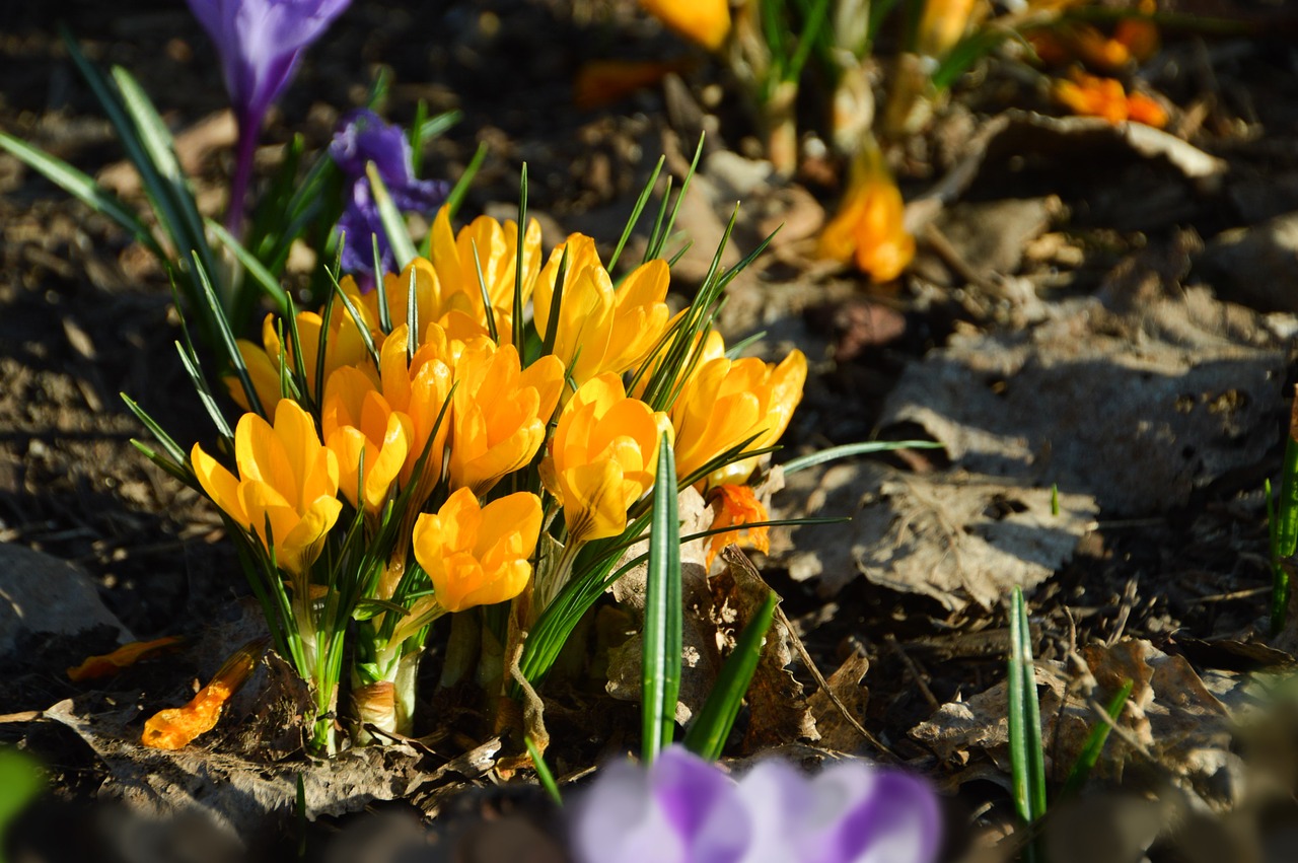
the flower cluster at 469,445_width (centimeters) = 12
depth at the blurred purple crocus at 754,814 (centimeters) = 27
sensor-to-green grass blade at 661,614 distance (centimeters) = 33
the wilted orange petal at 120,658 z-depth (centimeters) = 41
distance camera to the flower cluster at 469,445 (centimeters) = 34
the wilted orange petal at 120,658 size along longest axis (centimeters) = 3
